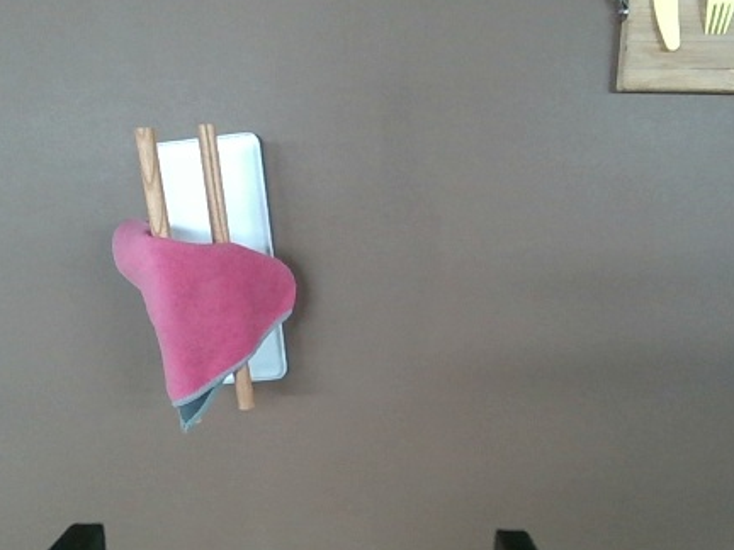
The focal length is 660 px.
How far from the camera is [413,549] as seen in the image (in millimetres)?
683

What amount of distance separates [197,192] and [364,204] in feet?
0.520

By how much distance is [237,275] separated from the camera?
1.780ft

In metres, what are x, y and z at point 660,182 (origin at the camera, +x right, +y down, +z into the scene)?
(0.276, -0.087, 0.637)

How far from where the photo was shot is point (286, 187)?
639 millimetres

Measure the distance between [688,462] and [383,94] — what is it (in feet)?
1.576

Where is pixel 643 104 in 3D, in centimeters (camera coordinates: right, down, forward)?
(25.5, -15.7, 62.9)

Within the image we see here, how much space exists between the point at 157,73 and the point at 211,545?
0.485m

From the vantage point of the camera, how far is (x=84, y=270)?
2.123ft

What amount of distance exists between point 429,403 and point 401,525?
137mm

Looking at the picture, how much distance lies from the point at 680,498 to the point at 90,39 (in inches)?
29.15

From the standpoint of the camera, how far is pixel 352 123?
0.631 metres

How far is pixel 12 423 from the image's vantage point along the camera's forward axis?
0.665 m

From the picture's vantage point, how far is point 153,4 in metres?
0.617

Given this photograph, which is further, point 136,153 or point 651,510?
point 651,510

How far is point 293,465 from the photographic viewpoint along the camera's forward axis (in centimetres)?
67.2

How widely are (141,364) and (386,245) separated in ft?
0.904

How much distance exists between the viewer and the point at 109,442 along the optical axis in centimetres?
66.8

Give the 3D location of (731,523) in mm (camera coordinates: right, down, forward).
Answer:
(379, 259, 680)
